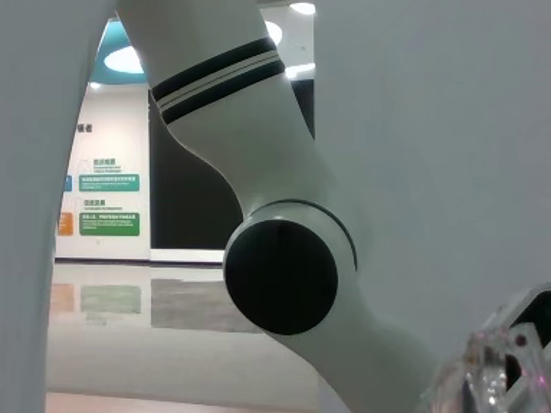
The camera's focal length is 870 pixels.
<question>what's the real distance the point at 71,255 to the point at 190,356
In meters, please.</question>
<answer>1.98 meters</answer>
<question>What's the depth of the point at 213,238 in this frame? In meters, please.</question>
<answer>5.42 meters</answer>
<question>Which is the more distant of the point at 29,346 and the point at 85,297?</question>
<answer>the point at 85,297</answer>
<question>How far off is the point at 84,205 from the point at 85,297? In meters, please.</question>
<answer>0.77 meters</answer>
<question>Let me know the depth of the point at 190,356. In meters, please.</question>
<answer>4.27 meters</answer>
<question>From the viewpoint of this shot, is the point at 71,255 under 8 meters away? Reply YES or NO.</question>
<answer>YES</answer>
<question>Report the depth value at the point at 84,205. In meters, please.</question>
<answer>5.82 meters</answer>
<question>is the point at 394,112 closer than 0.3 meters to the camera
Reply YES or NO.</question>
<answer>NO</answer>
